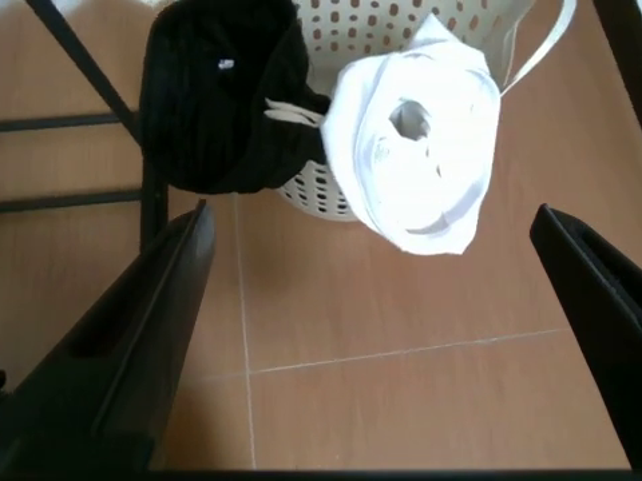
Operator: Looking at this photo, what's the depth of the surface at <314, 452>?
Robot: about 67.3 cm
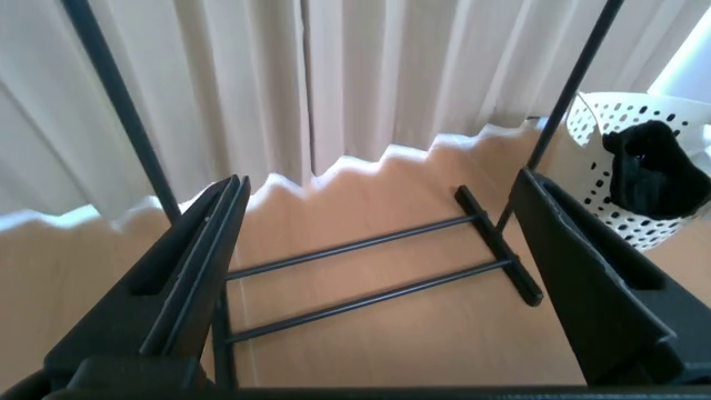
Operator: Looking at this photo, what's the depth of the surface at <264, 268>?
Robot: about 94.5 cm
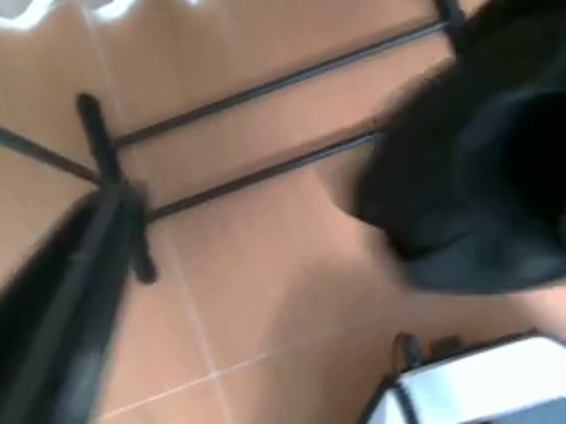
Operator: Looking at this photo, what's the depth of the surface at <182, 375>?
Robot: about 127.5 cm
